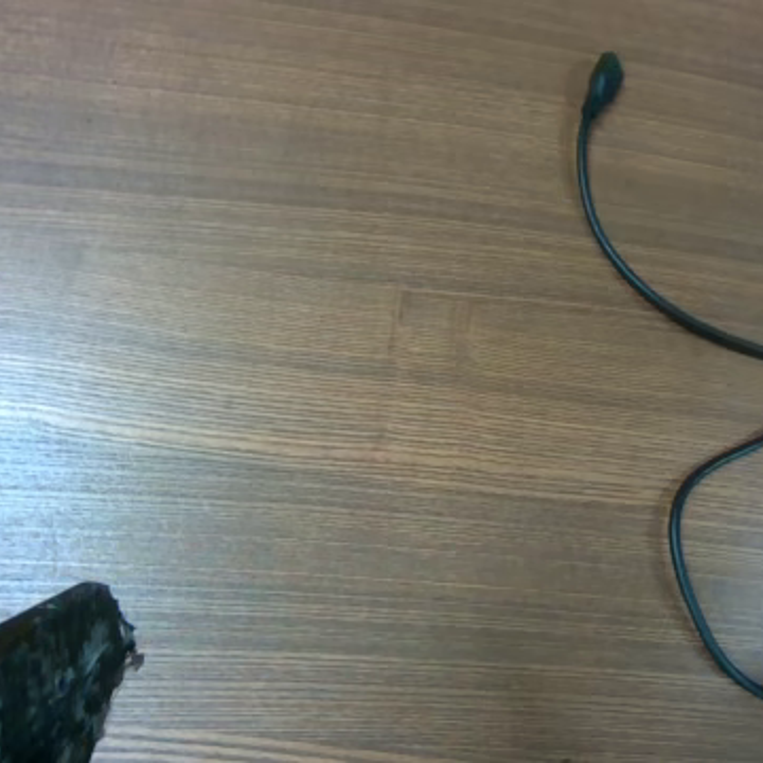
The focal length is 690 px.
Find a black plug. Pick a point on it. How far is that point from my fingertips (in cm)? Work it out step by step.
Where the fingertips would meet: pixel (449, 626), depth ≈ 9.5 cm
Black plug: pixel (609, 75), depth ≈ 42.3 cm
Forward = object depth - fingertip depth = 42.3 - 9.5 = 32.8 cm
Right of the fingertips ≈ 9.5 cm
Down from the fingertips ≈ -22.4 cm
Distance = √(forward² + right² + down²) = √(32.8² + 9.5² + (-22.4)²) = 40.8 cm
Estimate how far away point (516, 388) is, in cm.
36.3
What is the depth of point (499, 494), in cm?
34.4
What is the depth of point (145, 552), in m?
0.310
